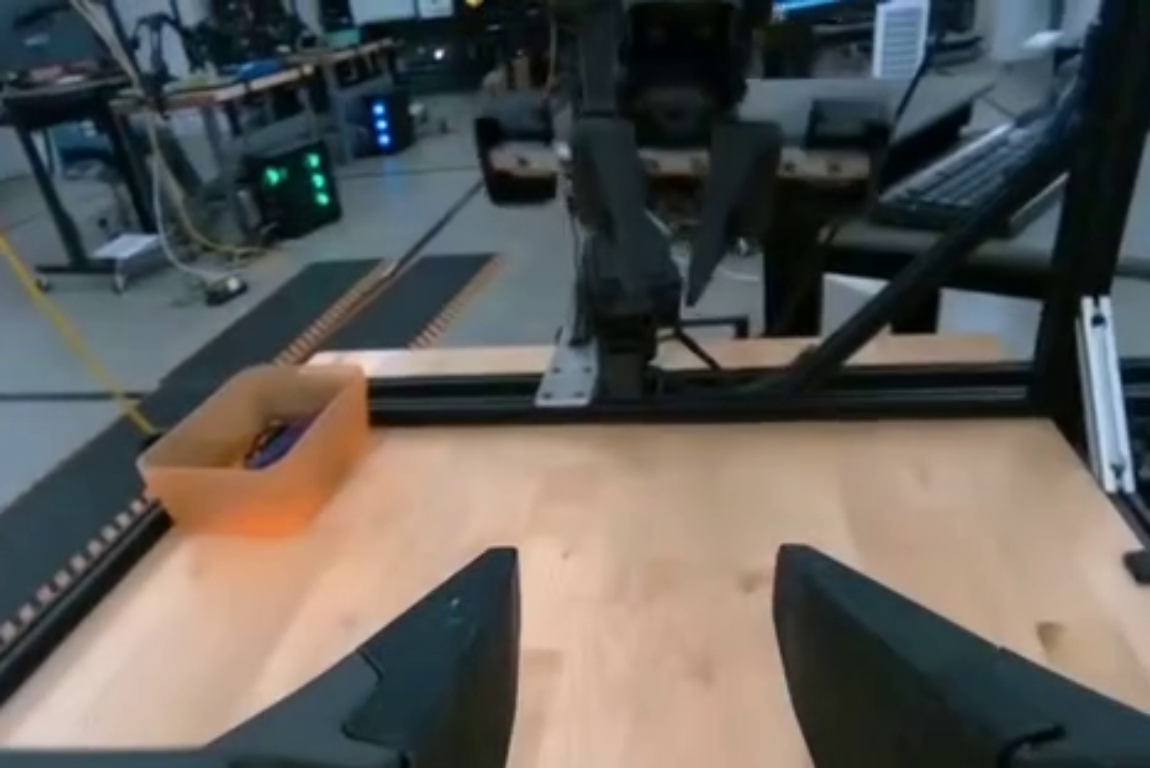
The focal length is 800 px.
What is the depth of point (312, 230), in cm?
484.2
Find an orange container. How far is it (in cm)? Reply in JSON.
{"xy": [225, 497], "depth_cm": 61.1}
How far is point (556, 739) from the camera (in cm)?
43.5
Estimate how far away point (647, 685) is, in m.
0.46
